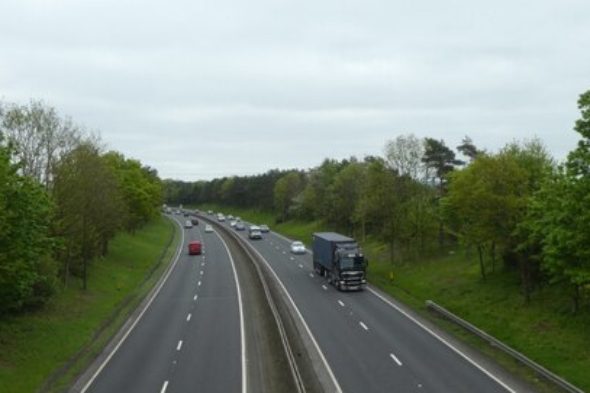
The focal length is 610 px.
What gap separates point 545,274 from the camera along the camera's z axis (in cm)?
4132

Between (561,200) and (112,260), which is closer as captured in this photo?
(561,200)

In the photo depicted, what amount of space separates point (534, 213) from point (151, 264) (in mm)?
44827

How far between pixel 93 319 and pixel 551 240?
2792 centimetres

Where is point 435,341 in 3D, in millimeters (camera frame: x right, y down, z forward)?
(7603, 7847, 32741)

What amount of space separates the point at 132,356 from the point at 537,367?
64.1 feet

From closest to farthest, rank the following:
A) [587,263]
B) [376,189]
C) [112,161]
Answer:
[587,263], [376,189], [112,161]

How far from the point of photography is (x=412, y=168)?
67.3 m

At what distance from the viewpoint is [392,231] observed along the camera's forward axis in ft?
197

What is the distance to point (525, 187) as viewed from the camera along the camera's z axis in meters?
41.0

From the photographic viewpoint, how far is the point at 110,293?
4880 centimetres

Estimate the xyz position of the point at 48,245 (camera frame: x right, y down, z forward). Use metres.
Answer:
(-15.03, 3.02, 37.05)

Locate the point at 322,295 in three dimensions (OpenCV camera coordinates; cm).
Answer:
(220, 787, 4834)

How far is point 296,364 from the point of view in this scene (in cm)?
2850

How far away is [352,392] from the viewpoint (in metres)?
24.5

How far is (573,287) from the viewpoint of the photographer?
3442 cm

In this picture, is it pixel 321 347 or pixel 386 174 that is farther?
pixel 386 174

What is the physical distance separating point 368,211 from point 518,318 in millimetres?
26429

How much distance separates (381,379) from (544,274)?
20583 millimetres

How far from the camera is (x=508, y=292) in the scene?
138 ft

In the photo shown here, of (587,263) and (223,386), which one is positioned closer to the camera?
(223,386)

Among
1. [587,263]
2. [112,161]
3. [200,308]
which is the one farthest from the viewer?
[112,161]

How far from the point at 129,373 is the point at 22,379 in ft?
15.0
